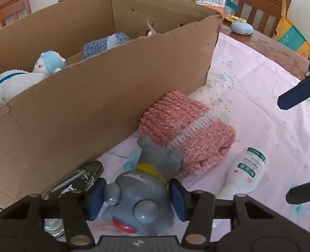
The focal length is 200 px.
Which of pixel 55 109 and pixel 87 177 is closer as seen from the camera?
pixel 55 109

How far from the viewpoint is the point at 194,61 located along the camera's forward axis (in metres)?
0.200

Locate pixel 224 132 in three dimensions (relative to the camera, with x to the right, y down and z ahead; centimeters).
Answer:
(6.4, 0.6, 17.1)

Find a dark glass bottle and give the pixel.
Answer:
(77,180)

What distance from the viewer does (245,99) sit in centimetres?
25.1

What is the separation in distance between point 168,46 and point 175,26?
4.82 inches

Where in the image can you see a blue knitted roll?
(103, 44)

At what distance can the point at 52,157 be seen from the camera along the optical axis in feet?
0.432

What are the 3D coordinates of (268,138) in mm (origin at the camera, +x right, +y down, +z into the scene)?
(138, 14, 208)

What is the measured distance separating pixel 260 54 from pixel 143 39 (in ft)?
1.066

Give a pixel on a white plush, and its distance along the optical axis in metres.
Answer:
[12,83], 0.195 metres

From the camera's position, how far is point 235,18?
454mm

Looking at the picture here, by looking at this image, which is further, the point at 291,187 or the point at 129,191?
the point at 291,187

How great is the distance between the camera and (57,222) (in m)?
0.132

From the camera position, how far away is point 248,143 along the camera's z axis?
0.203 meters

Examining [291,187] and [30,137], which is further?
[291,187]

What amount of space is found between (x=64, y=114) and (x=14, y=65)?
217mm

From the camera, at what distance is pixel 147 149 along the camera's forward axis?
0.149m

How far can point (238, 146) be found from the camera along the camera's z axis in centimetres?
20.0

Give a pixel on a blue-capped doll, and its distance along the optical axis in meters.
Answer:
[50,63], 0.233 meters

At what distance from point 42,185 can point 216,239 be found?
0.154m
